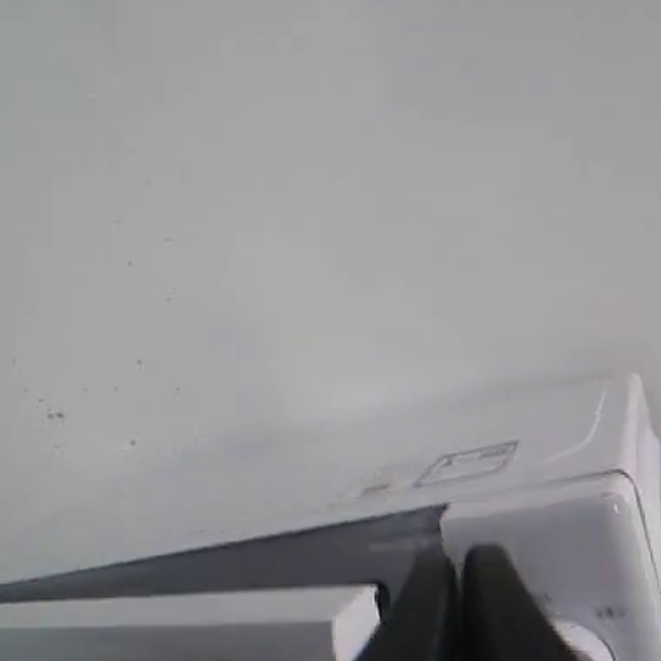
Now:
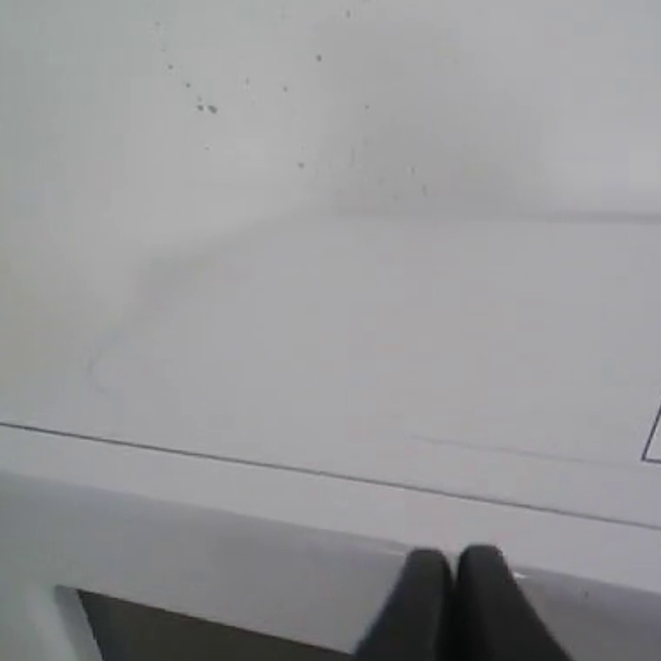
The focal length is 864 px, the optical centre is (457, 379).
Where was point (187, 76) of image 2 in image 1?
[39, 394]
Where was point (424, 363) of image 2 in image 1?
[206, 514]
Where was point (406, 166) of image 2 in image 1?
[213, 425]
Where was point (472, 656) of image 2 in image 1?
on the gripper
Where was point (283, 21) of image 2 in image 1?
[110, 340]
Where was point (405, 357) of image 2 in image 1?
[193, 516]
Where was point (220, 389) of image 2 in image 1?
[52, 561]
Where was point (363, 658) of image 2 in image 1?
on the gripper
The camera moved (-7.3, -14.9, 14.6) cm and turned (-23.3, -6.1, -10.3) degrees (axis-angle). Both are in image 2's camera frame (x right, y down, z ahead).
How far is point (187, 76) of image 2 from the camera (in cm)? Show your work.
Match in image 1: (39, 394)
Lens distortion: small
Corrected for the turn = (39, 394) rotated by (23.3, 6.1, 10.3) degrees = (151, -40)
Disparity in y = -40 - 76 = -116 px
Pixels from centre = -40 - 379 = -419 px
Depth = (focal length * move down - pixels from centre * move ahead) / disparity = (864 * (-14.9) - (-419) * 14.6) / (-116) = (-12873.6 - (-6117.4)) / (-116) = -6756.2 / (-116) = 58.2 cm
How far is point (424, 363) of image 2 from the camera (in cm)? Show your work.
Match in image 1: (206, 514)
Lens distortion: small
Corrected for the turn = (206, 514) rotated by (23.3, 6.1, 10.3) degrees = (310, 120)
Disparity in y = 120 - 363 = -243 px
Pixels from centre = 120 - 379 = -259 px
Depth = (focal length * move down - pixels from centre * move ahead) / disparity = (864 * (-14.9) - (-259) * 14.6) / (-243) = (-12873.6 - (-3781.4)) / (-243) = -9092.2 / (-243) = 37.4 cm
